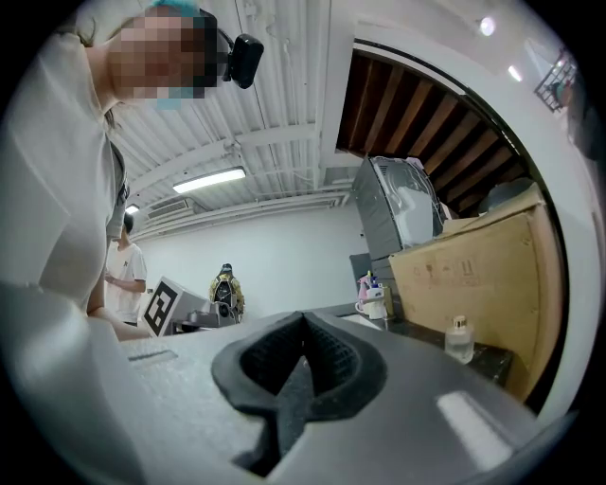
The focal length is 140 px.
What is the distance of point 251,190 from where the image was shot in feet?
8.839

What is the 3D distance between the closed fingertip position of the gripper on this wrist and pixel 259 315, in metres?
2.837

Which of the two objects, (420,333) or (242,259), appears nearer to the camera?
(420,333)

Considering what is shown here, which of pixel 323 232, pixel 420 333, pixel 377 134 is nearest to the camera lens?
pixel 420 333

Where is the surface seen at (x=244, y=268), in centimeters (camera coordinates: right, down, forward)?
(-118.7, 51.4, 271.0)

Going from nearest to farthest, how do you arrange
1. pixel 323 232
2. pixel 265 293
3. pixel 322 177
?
pixel 322 177
pixel 265 293
pixel 323 232

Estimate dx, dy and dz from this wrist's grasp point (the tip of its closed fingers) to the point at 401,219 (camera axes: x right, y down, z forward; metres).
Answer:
(0.691, -0.218, 0.771)

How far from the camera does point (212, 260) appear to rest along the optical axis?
108.46 inches

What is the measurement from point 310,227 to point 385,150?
191.8 centimetres

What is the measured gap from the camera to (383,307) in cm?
58.3

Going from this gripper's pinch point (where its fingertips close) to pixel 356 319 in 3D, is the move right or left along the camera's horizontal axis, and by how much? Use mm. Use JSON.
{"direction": "right", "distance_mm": 306}

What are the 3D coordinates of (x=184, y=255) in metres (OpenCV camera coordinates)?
(-2.837, 0.293, 2.789)

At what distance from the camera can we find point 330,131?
1.452 metres

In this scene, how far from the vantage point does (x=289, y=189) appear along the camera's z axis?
113.32 inches

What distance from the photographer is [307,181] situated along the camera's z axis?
267.7 cm

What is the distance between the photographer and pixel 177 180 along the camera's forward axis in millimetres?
1920

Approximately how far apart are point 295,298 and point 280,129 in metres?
2.692

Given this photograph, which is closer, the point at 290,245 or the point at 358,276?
the point at 358,276

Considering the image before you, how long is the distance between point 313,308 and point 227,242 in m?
2.222

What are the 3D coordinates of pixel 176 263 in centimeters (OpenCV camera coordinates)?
(-304.8, 50.0, 272.6)

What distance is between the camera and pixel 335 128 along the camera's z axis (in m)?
1.412

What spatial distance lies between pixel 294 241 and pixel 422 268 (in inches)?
100.54

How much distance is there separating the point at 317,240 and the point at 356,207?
1189 millimetres

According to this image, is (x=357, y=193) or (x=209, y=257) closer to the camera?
(x=357, y=193)

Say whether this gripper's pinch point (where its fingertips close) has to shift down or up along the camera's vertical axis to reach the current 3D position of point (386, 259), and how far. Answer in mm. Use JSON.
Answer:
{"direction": "down", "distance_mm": 76}

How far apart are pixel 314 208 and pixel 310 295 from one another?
1787 mm

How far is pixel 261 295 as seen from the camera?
2570 mm
